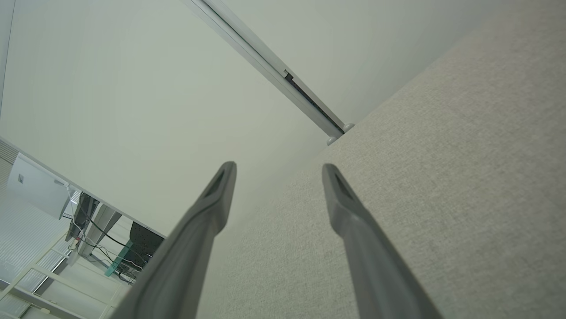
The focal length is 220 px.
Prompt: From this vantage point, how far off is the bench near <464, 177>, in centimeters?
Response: Maybe 18.1cm.

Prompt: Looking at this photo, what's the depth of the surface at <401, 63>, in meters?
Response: It's about 0.576m away.

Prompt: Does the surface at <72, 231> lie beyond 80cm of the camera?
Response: Yes.

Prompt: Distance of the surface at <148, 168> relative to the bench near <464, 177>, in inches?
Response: Around 38.6in.

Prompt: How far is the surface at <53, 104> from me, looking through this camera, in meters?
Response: I'd estimate 0.754m.

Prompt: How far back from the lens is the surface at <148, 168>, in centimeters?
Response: Maybe 86.9cm.

